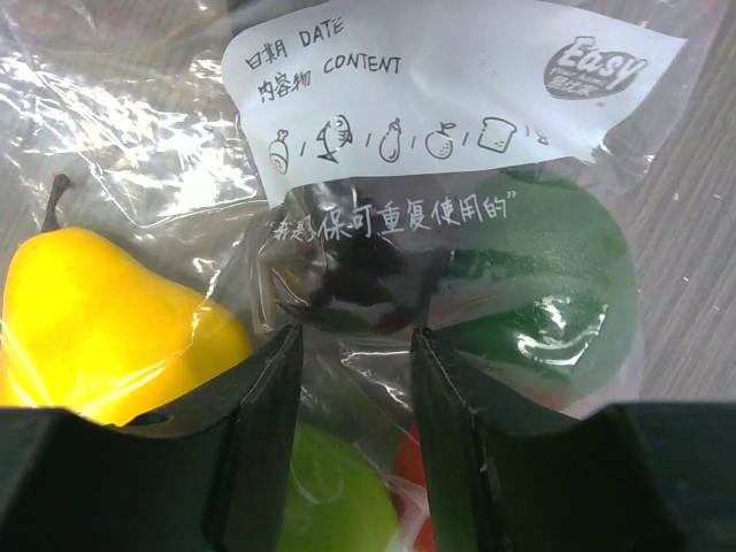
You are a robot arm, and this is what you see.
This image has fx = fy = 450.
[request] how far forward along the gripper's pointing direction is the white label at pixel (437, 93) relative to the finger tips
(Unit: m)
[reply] 0.041 m
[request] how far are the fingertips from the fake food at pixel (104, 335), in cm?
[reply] 7.6 cm
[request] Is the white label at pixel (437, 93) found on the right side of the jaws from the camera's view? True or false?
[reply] true
